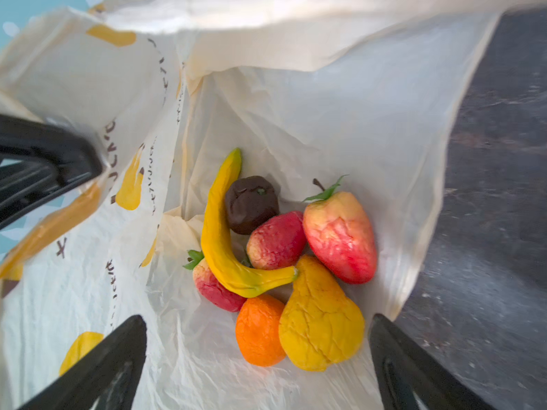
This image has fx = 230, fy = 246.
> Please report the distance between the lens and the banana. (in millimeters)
245
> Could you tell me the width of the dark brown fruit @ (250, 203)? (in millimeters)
61
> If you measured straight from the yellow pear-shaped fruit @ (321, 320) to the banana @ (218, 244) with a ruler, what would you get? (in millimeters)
120
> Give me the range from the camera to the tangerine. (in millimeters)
220
